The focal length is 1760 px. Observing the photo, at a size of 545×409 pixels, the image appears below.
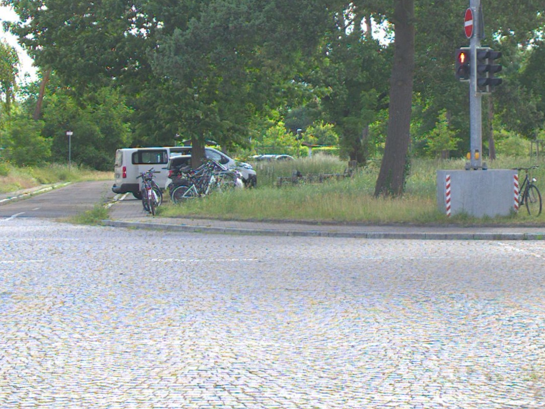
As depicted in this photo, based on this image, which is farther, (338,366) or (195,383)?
(338,366)

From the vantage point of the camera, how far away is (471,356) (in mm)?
13348

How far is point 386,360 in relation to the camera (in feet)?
42.6

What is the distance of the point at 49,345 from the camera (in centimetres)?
1376

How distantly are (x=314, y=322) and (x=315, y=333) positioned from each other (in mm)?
861

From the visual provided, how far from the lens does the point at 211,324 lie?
605 inches

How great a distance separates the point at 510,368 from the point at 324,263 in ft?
37.3

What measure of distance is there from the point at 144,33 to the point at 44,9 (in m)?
3.17

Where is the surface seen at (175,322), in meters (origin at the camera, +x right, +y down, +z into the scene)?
(-0.85, 1.02, 15.40)

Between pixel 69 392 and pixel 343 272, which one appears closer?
pixel 69 392

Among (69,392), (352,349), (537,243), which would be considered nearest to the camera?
(69,392)

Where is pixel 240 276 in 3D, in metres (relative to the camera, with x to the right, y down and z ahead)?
(-0.40, 0.88, 21.65)

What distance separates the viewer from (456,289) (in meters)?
19.4

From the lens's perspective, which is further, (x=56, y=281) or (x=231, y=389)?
(x=56, y=281)

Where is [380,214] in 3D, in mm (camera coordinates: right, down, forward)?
(2201, 209, 35906)

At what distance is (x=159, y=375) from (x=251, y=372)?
62 cm

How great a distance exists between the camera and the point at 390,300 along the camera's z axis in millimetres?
17995

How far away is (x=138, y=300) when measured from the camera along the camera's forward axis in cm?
1775

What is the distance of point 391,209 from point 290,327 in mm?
21820

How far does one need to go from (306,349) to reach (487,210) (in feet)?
69.6

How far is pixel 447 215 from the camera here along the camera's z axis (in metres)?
35.0

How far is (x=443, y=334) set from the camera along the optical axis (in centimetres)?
1488

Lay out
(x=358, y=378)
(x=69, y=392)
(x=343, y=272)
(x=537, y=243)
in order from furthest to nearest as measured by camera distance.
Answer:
(x=537, y=243) → (x=343, y=272) → (x=358, y=378) → (x=69, y=392)
